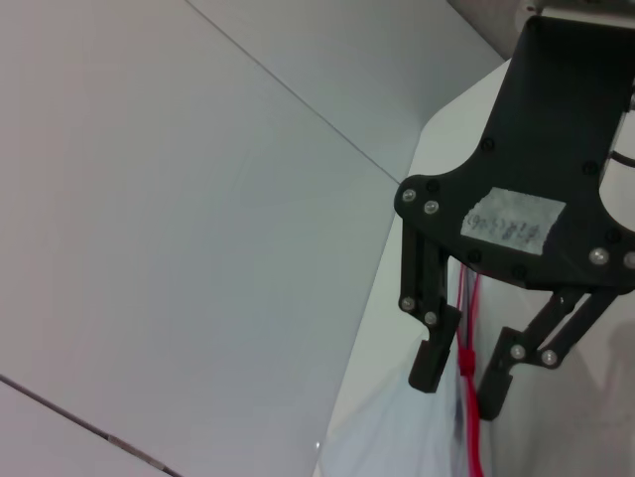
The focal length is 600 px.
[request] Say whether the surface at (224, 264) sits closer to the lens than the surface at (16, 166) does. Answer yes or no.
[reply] No
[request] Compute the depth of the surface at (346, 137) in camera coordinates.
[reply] The camera is 28.1 inches from the surface at (346, 137).
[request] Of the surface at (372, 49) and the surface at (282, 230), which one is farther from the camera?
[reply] It would be the surface at (372, 49).
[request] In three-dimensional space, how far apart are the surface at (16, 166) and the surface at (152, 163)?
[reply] I get 4.4 inches.
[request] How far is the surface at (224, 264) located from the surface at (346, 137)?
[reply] They're about 10.0 inches apart.
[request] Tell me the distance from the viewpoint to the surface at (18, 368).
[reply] It's roughly 16.0 inches from the lens.
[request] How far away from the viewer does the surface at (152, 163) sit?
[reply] Its depth is about 20.8 inches.
